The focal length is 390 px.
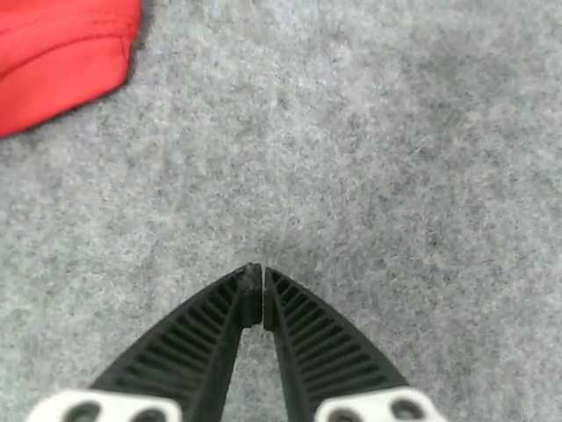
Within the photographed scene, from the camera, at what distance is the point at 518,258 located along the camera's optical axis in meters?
0.142

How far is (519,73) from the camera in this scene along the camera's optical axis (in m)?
0.148

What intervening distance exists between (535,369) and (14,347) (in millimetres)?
177

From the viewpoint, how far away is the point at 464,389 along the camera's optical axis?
13.7 cm

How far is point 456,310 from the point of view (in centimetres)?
13.9

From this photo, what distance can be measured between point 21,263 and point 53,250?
11 mm

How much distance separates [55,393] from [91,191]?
0.067m

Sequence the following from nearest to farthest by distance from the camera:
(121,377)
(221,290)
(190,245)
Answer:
(121,377), (221,290), (190,245)

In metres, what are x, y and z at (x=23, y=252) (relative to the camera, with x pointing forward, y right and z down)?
(0.133, -0.089, 0.014)

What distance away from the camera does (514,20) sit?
0.150 metres

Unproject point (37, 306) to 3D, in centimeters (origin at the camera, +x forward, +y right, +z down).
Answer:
(13.2, -8.4, 3.1)

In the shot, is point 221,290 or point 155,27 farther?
point 155,27

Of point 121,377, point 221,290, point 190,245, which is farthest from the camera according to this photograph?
point 190,245

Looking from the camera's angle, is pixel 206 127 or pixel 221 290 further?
pixel 206 127

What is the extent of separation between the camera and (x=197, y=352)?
0.089 meters

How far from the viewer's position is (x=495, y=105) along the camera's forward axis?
14.7 cm

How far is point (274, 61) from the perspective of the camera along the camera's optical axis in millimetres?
144

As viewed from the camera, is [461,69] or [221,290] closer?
[221,290]

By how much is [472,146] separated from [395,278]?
5.6cm

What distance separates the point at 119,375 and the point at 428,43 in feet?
0.476

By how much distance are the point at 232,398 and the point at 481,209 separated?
0.358 feet

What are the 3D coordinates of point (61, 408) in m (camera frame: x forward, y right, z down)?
(0.068, -0.040, 0.034)

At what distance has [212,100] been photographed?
0.463ft
